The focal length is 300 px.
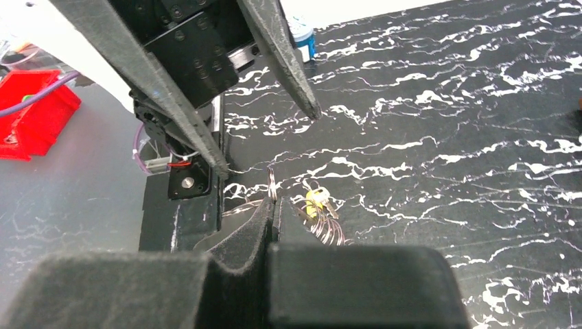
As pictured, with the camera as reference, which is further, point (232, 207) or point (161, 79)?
point (232, 207)

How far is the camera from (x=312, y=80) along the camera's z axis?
56.4cm

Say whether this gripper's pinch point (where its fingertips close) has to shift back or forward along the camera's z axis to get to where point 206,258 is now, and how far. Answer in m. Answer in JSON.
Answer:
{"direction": "back", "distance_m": 0.109}

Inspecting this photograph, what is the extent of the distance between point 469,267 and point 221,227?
32.7cm

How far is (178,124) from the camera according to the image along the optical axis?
5.63 inches

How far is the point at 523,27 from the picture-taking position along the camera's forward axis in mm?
555

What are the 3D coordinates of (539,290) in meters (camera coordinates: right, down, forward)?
(0.278, 0.138, 0.331)

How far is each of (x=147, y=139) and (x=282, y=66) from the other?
478 mm

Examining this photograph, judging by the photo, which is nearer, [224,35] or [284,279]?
[284,279]

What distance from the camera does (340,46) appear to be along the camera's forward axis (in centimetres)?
60.4

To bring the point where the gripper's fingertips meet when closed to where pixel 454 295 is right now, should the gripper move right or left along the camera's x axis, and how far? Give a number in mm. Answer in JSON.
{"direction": "right", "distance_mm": 25}

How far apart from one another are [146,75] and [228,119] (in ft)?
1.33

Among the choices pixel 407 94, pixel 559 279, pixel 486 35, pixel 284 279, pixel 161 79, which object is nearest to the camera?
pixel 284 279

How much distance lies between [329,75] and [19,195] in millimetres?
603

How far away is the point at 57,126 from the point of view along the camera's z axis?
58.8 cm

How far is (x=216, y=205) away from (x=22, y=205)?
0.36 meters

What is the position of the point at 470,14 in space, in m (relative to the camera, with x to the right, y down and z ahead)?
(0.363, -0.312, 0.596)

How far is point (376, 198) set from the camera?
16.50 inches

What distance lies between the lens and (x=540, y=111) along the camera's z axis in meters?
0.45

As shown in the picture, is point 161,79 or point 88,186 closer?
point 161,79

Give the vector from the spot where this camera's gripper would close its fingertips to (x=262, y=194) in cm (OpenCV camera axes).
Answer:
(-3.6, 2.3, 30.1)

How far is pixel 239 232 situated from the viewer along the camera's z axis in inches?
3.81

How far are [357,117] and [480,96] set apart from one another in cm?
20.4

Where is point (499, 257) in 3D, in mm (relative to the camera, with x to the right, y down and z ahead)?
(251, 108, 355)

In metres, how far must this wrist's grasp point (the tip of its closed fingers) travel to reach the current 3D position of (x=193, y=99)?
0.10

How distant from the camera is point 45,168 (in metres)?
0.55

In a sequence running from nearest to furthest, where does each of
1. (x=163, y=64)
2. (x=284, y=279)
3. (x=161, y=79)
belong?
(x=284, y=279) < (x=161, y=79) < (x=163, y=64)
